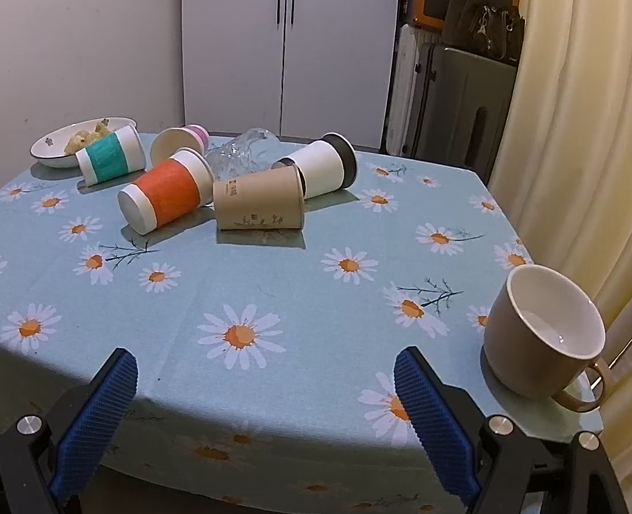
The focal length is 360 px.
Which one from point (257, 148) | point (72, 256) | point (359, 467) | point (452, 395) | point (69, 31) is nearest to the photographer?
point (452, 395)

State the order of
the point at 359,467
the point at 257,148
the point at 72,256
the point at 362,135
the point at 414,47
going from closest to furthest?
the point at 359,467
the point at 72,256
the point at 257,148
the point at 414,47
the point at 362,135

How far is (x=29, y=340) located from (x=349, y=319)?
0.272 m

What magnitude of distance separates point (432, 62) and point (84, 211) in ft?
3.921

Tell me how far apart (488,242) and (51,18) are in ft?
3.814

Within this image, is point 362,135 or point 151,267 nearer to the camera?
point 151,267

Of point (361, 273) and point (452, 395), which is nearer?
point (452, 395)

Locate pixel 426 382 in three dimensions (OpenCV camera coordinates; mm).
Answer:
(33, 36, 95)

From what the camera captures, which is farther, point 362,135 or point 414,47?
point 362,135

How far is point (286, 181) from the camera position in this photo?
1.135ft

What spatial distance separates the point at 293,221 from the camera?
35.9cm

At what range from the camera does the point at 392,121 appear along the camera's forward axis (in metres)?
1.589

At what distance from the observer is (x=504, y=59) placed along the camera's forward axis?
3.197 feet

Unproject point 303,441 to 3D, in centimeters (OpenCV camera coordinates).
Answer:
(-0.5, 11.9, 20.8)

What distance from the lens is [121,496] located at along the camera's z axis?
17.58 inches

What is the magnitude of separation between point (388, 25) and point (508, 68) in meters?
0.639

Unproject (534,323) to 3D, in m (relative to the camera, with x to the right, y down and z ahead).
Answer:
(0.201, 0.059, 0.276)

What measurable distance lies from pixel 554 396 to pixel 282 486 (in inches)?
9.73

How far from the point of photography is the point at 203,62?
4.870 feet

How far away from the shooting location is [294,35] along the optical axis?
1404 mm

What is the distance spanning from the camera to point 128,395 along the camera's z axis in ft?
0.324

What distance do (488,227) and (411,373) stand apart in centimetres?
40.9

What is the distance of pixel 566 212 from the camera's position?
0.908 m
